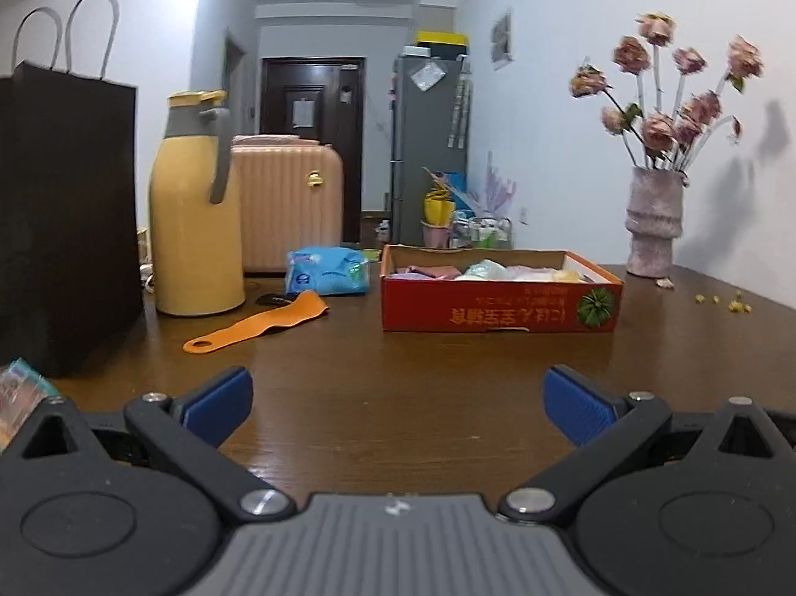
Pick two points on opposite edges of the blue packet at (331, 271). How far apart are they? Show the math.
True size ~ 12.8 cm
Edges: (287, 271), (367, 271)
Apparent size = 367 - 287 = 80 px
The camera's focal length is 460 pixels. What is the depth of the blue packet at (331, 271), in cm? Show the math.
Distance from the camera = focal length * true size / apparent size = 460 * 12.8 / 80 = 73.6 cm
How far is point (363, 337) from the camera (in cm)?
55.4
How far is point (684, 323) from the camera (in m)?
0.607
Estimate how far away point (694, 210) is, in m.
1.006
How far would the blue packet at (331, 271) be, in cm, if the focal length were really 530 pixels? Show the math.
Distance from the camera = focal length * true size / apparent size = 530 * 12.8 / 80 = 84.8 cm
